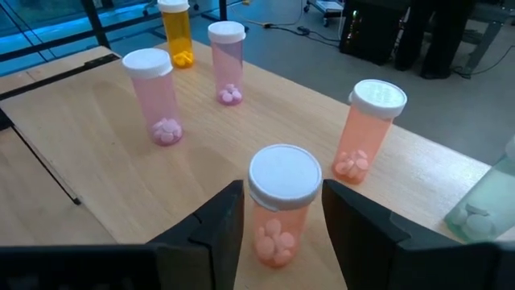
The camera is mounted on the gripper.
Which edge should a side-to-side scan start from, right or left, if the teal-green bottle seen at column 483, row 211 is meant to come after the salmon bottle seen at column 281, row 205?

Left.

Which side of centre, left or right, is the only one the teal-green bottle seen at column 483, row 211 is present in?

Right.

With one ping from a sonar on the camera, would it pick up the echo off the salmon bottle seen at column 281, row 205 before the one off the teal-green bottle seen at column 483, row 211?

Yes.

